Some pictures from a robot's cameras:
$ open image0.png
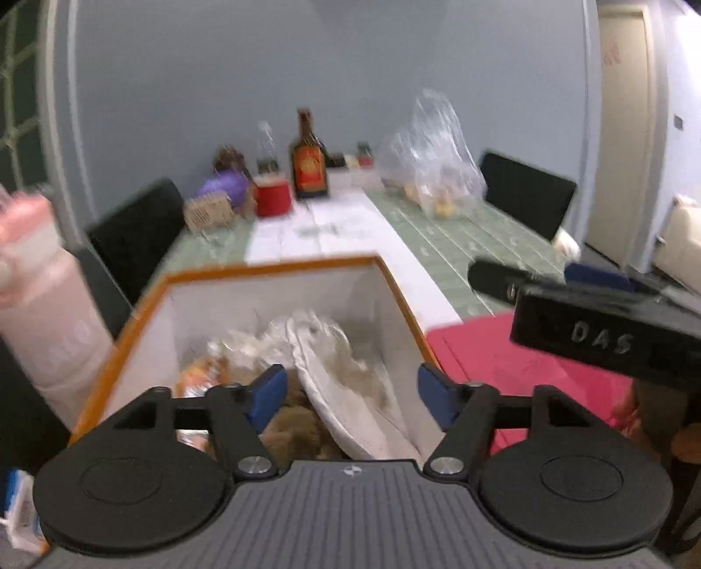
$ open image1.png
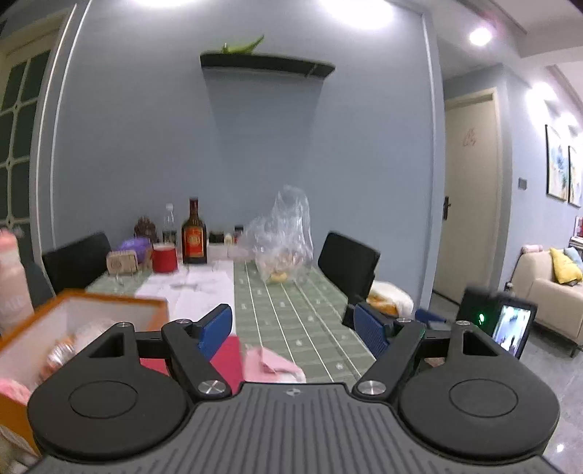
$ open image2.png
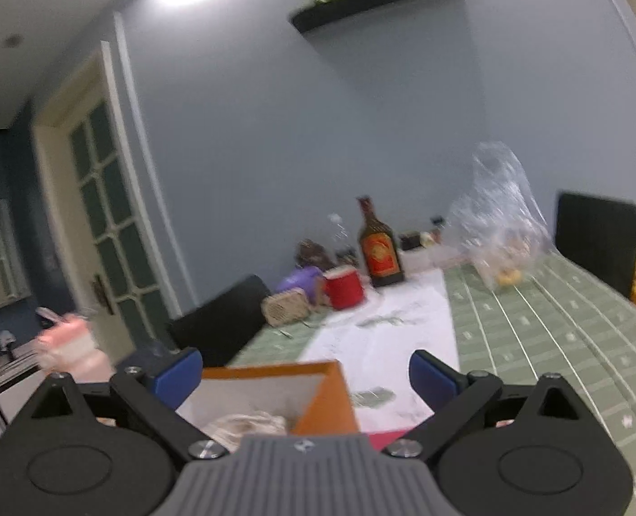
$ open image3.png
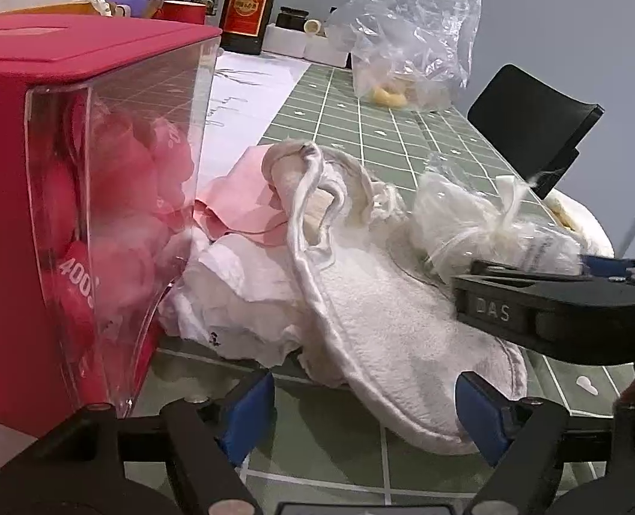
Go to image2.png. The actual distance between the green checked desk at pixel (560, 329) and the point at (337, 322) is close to 48.1 cm.
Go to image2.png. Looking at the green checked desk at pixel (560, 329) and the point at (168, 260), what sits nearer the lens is the green checked desk at pixel (560, 329).
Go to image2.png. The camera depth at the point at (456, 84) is 87.7 cm.
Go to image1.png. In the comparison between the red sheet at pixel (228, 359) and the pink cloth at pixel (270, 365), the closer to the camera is the red sheet.
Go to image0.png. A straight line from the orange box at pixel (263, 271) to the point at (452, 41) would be 105.0 cm long.
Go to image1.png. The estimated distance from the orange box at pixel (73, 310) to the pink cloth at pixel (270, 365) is 36.6 cm.
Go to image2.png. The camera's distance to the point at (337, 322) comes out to 75.4 cm.
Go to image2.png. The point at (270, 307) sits 85.3 cm from the camera.
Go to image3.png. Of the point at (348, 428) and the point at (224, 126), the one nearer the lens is the point at (348, 428).
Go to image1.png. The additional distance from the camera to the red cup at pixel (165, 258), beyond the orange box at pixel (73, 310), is 47.6 cm.
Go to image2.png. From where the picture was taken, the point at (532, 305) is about 48.6 cm away.
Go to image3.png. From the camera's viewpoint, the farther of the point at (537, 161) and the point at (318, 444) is the point at (537, 161).
